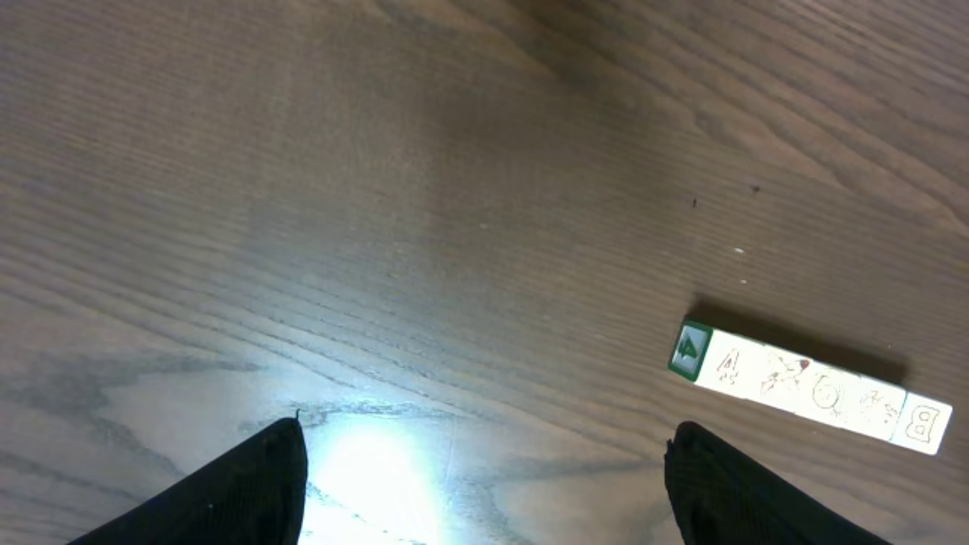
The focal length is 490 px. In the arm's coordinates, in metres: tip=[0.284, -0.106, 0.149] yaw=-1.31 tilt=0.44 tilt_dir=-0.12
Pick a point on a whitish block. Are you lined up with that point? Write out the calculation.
Whitish block: pixel (927, 414)
Going straight down, the gripper lands at: (432, 323)
Offset right in the picture ≈ 0.268 m
Offset up in the picture ≈ -0.049 m
Picture right, in the arm's axes = (cos(yaw), sin(yaw)) = (cos(-1.31), sin(-1.31)) = (0.258, -0.966)
Picture up, in the arm's axes = (-sin(yaw), cos(yaw)) = (0.966, 0.258)
Move = offset right · picture right + offset up · picture up = 0.268 · (0.258, -0.966) + (-0.049) · (0.966, 0.258) = (0.022, -0.272) m
Goal = tip + move = (0.284, -0.106) + (0.022, -0.272) = (0.306, -0.378) m
Distance to move = √(0.022² + (-0.272)²) = 0.273 m
Lined up (within 0.02 m)? 0.273 ≥ 0.02, so no
